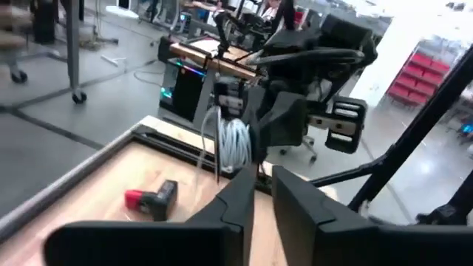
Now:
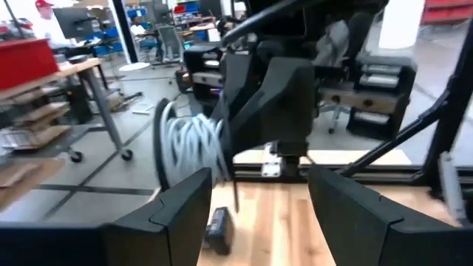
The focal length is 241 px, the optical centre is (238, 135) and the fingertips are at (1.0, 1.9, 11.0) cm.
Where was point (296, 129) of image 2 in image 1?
[290, 140]
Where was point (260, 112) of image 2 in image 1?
[270, 124]
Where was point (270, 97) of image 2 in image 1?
[276, 116]
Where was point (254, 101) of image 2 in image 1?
[267, 117]
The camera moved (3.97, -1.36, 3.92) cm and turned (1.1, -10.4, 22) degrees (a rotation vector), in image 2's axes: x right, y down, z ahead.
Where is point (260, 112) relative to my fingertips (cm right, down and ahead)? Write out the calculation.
Same point in image 1: (270, 124)
Lens distortion: small
With the camera's turn undone = (270, 124) rotated by (-1.1, 10.4, -22) degrees = (309, 108)
Parallax in x = 309 - 260 = 49 px
Pixels from centre = 309 - 238 = 71 px
Depth = (focal length × move right - pixels from centre × move ahead) / parallax = (241 × 3.97 - 71 × 3.92) / 49 = (956.77 - 278.32) / 49 = 678.45 / 49 = 13.8 cm
Right of the camera = (x - centre x) × depth / focal length = (260 - 238) × 13.8 / 241 = 1.3 cm
Down from the camera = (y - centre y) × depth / focal length = (112 - 135) × 13.8 / 241 = -1.3 cm
From the fingertips = (right, down, depth) - fingertips = (1.3, -1.3, 13.8) - (1.0, 1.9, 11.0) = (0.3, -3.2, 2.8) cm
Between the fingers? no
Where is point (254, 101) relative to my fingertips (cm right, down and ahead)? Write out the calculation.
Same point in image 1: (267, 117)
Lens distortion: small
With the camera's turn undone = (267, 117) rotated by (-1.1, 10.4, -22) degrees = (303, 103)
Parallax in x = 303 - 254 = 49 px
Pixels from centre = 303 - 238 = 65 px
Depth = (focal length × move right - pixels from centre × move ahead) / parallax = (241 × 3.97 - 65 × 3.92) / 49 = (956.77 - 254.8) / 49 = 701.97 / 49 = 14.3 cm
Right of the camera = (x - centre x) × depth / focal length = (254 - 238) × 14.3 / 241 = 0.9 cm
Down from the camera = (y - centre y) × depth / focal length = (101 - 135) × 14.3 / 241 = -2.0 cm
From the fingertips = (right, down, depth) - fingertips = (0.9, -2.0, 14.3) - (1.0, 1.9, 11.0) = (-0.1, -3.9, 3.3) cm
Between the fingers? no
